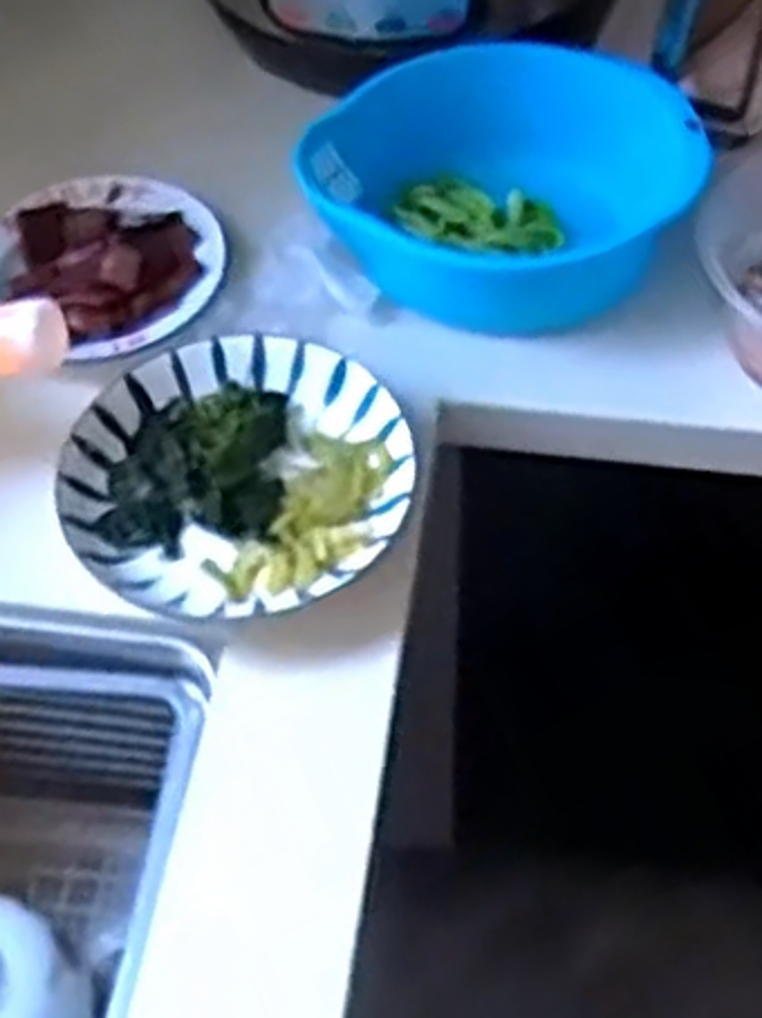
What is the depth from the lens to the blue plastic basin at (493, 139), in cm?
86.6
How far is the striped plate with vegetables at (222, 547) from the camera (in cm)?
75.2
